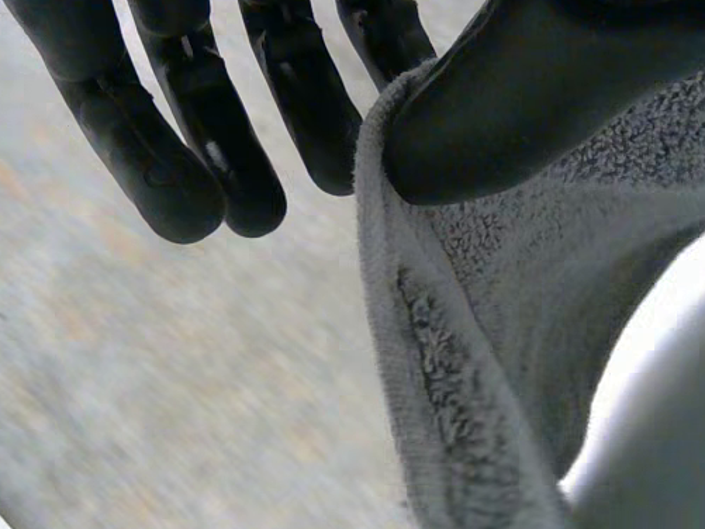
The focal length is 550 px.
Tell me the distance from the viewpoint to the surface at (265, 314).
It's roughly 58.9cm from the lens.
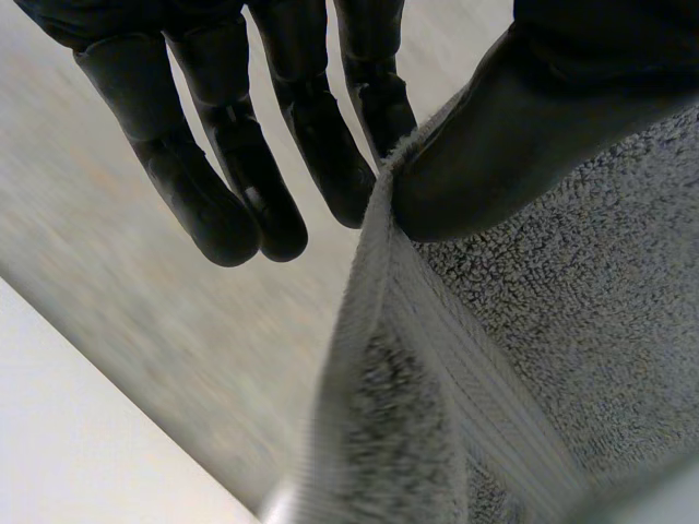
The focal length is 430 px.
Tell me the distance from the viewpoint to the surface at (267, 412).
It's roughly 73.5cm from the lens.
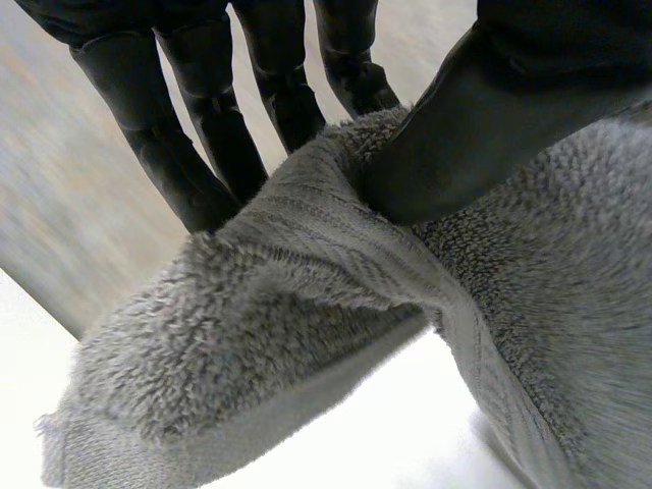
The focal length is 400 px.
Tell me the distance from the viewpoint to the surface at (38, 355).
It's roughly 57.5cm from the lens.
